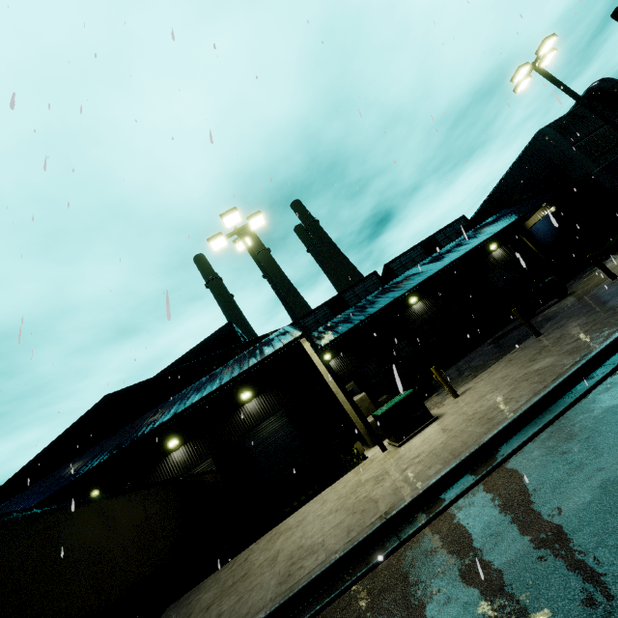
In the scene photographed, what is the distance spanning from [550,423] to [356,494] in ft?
14.9

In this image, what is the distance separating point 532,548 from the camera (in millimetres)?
3193

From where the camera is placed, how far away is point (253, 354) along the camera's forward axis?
659 inches

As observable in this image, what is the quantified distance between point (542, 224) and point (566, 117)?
8.29 meters

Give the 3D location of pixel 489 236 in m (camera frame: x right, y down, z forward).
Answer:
(13.30, -5.38, 22.81)

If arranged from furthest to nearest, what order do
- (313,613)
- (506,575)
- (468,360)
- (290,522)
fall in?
(468,360)
(290,522)
(313,613)
(506,575)

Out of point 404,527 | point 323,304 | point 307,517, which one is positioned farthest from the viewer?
point 323,304

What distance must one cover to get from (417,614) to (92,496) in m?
9.73

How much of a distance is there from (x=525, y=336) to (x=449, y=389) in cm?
564

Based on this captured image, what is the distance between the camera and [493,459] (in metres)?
5.28

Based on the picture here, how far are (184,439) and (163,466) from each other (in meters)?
1.82

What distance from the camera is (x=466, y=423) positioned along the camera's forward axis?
23.6ft

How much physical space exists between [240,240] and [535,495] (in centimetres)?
1135

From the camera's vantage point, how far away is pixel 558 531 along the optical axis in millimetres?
3184

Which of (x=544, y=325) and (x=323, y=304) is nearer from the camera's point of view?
(x=544, y=325)

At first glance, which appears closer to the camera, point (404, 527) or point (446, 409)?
point (404, 527)

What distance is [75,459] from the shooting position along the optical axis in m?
18.1

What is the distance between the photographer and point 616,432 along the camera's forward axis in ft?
13.2

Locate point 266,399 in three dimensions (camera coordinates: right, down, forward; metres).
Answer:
(-2.68, 5.64, 19.30)

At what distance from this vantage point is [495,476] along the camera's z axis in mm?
4891

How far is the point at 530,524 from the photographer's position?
3510 mm

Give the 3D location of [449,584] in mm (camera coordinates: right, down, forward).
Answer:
(1575, 3091, 3465)

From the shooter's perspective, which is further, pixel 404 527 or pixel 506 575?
pixel 404 527
